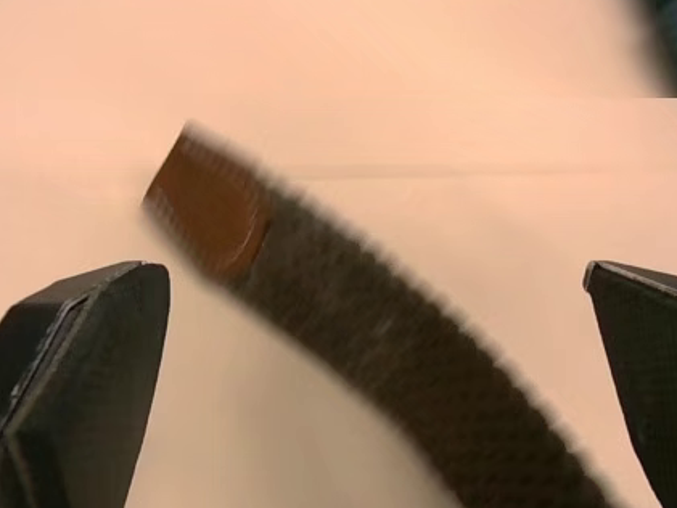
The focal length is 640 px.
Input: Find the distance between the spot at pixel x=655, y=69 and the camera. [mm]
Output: Maybe 228 millimeters.
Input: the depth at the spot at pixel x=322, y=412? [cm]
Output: The depth is 14.1 centimeters.
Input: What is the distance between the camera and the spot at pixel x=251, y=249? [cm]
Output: Approximately 15.0 centimeters.
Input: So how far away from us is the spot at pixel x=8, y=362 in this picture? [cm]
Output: I'd estimate 6.3 centimeters.
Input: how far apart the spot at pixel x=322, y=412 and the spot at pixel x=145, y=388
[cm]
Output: About 5.9 centimeters, straight-line.
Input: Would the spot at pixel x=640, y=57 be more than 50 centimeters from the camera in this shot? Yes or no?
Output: no
